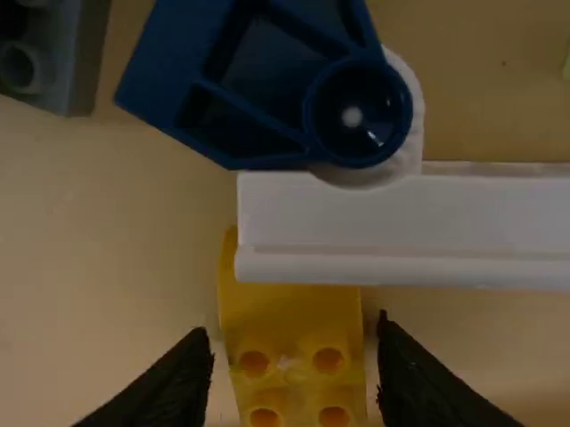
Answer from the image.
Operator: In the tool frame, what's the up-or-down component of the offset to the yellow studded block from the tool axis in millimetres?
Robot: Up: 14 millimeters
